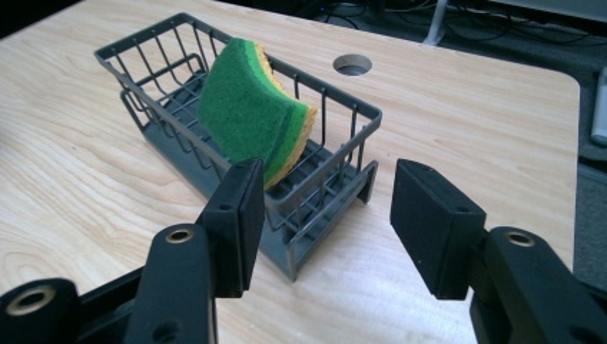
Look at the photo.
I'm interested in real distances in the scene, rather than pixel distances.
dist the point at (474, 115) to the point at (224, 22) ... 16 inches
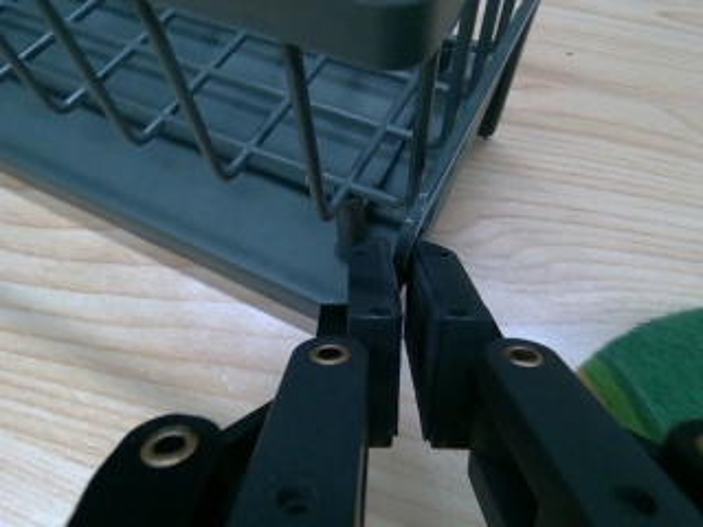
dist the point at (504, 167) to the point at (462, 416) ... 5 inches
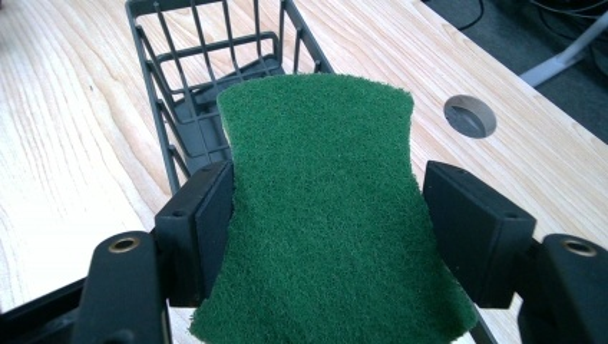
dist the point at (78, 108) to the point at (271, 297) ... 11 inches
